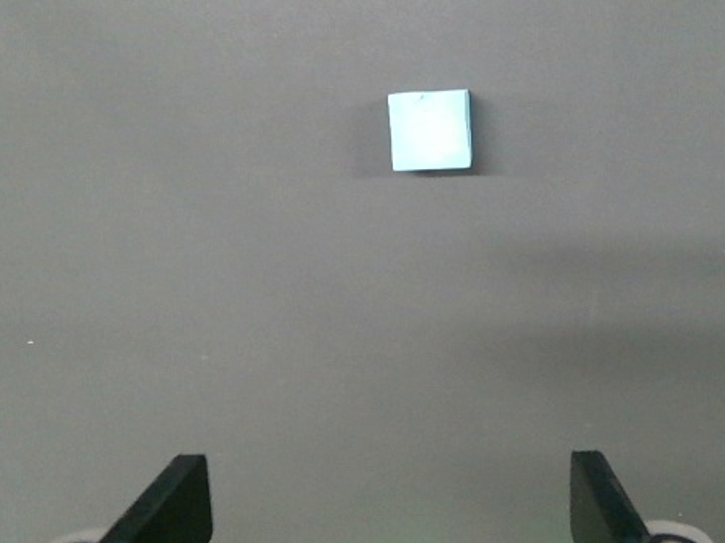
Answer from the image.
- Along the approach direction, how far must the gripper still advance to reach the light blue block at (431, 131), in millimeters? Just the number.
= 340
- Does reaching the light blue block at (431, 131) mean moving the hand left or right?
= right
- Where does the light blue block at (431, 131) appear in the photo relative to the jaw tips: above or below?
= above
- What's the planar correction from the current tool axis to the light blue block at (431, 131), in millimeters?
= right: 10 and up: 134
